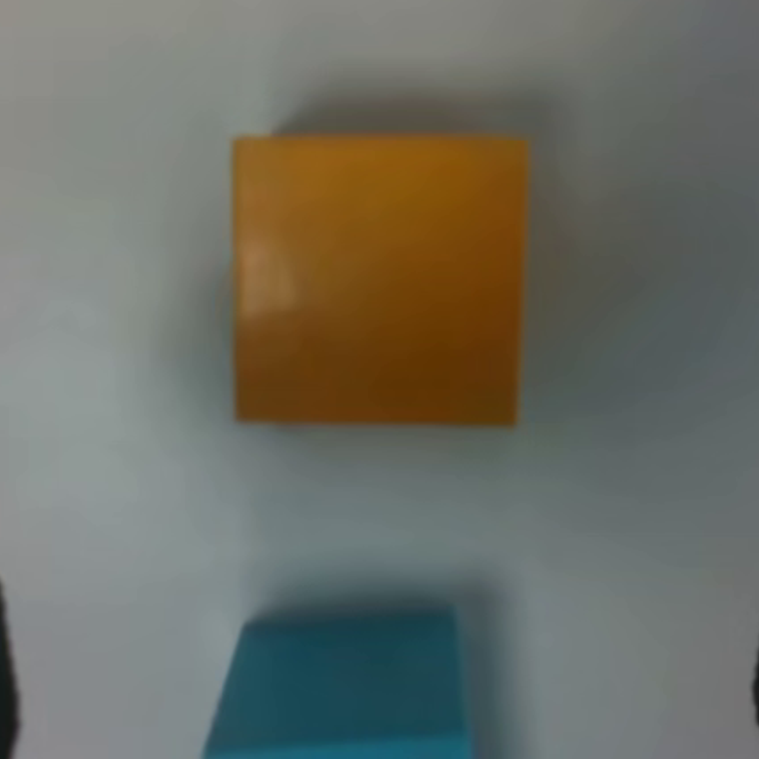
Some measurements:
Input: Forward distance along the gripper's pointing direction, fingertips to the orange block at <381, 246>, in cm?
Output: 5.2
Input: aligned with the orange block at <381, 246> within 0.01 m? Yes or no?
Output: no
